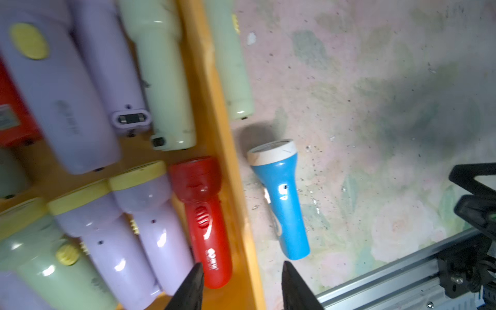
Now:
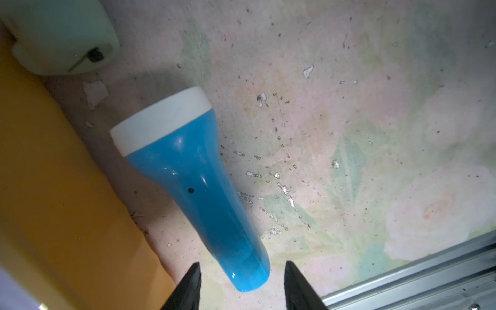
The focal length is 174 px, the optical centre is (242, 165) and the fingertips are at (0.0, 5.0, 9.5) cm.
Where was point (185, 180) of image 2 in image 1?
[278, 186]
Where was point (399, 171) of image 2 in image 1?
[377, 198]
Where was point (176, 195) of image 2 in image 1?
[272, 193]
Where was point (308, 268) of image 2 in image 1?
[323, 262]
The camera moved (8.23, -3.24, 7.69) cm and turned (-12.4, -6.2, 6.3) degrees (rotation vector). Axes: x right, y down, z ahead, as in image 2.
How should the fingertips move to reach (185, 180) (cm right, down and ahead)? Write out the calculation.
Same point in image 1: (278, 186)
Lens distortion: small
With the camera's turn undone = (278, 186) rotated by (12.4, 6.2, -6.3) degrees = (298, 143)
Shift in x = 298 - 185 = 113 px
Pixels from centre = 298 - 242 = 56 px
Depth = (focal length · move right - pixels from centre · move ahead) / shift = (174 · 8.23 - 56 · 7.69) / 113 = (1432.02 - 430.64) / 113 = 1001.38 / 113 = 8.9 cm
Right of the camera = (x - centre x) · depth / focal length = (185 - 242) · 8.9 / 174 = -2.9 cm
Down from the camera = (y - centre y) · depth / focal length = (180 - 165) · 8.9 / 174 = 0.8 cm
From the fingertips = (right, down, depth) - fingertips = (-2.9, 0.8, 8.9) - (0.0, 5.0, 9.5) = (-2.9, -4.2, -0.6) cm
Between the fingers? no
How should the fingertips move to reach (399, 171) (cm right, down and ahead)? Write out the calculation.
Same point in image 1: (377, 198)
Lens distortion: small, but non-square pixels can throw off triangulation
Estimated depth ≈ 13.1 cm
Right of the camera = (x - centre x) · depth / focal length = (399 - 242) · 13.1 / 174 = 11.8 cm
Down from the camera = (y - centre y) · depth / focal length = (171 - 165) · 13.1 / 174 = 0.5 cm
From the fingertips = (right, down, depth) - fingertips = (11.8, 0.5, 13.1) - (0.0, 5.0, 9.5) = (11.8, -4.5, 3.6) cm
Between the fingers? no
